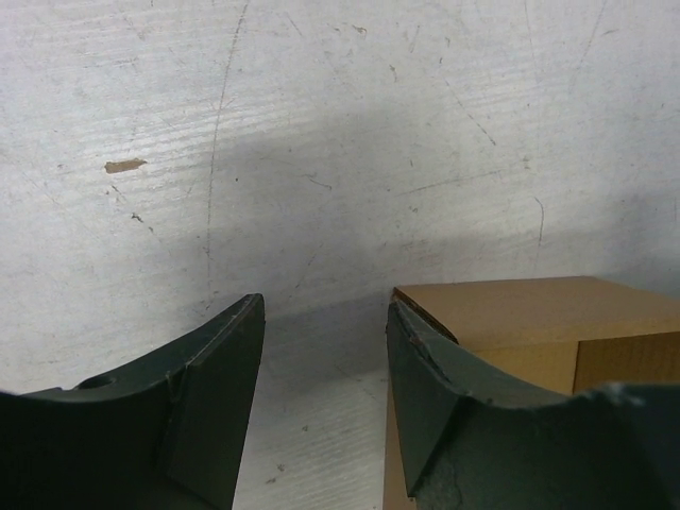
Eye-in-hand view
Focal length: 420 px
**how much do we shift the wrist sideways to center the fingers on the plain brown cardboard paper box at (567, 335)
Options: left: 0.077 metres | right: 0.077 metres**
right: 0.077 metres

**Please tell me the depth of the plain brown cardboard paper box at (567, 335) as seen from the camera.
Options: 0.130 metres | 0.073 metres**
0.130 metres

